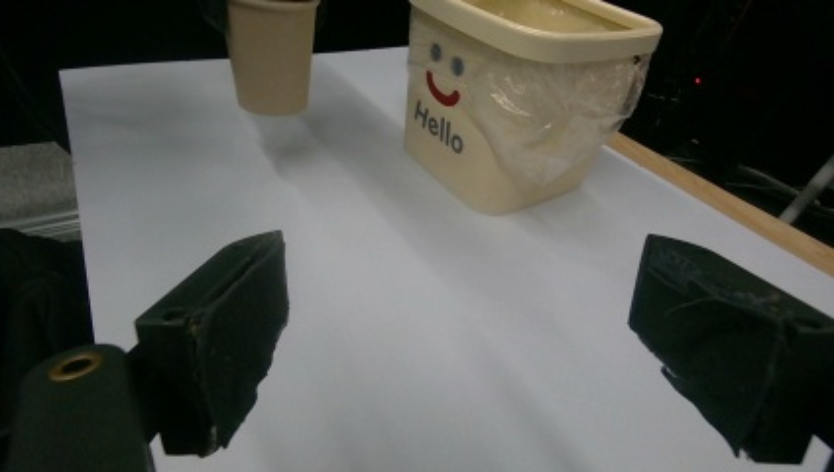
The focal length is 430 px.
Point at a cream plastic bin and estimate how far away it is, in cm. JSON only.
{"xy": [528, 67], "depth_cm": 28.1}
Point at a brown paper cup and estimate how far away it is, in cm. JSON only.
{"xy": [270, 34], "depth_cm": 28.0}
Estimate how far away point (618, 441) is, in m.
0.22
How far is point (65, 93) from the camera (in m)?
0.43
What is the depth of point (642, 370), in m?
0.26
